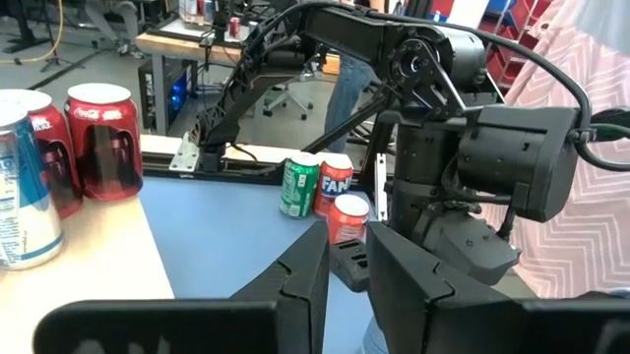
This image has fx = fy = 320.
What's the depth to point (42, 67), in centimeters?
293.8 cm
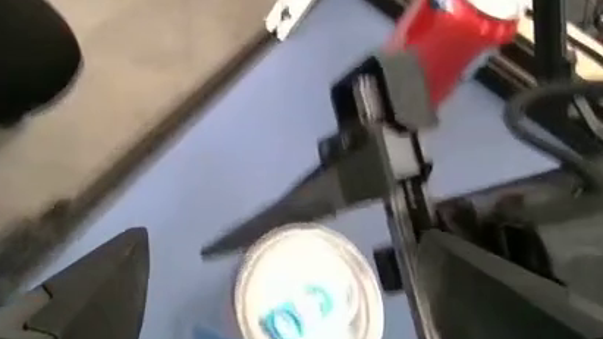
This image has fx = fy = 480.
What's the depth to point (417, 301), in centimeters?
18.6 cm
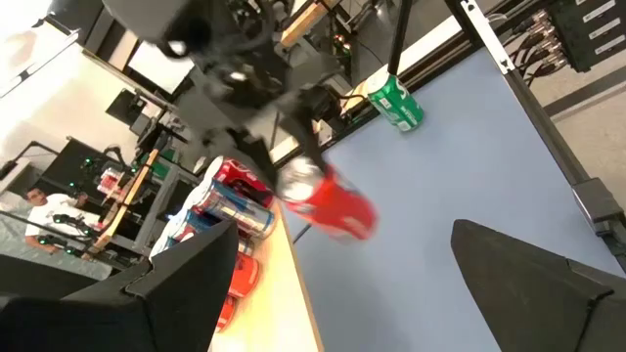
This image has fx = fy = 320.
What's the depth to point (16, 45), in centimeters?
331.7 cm
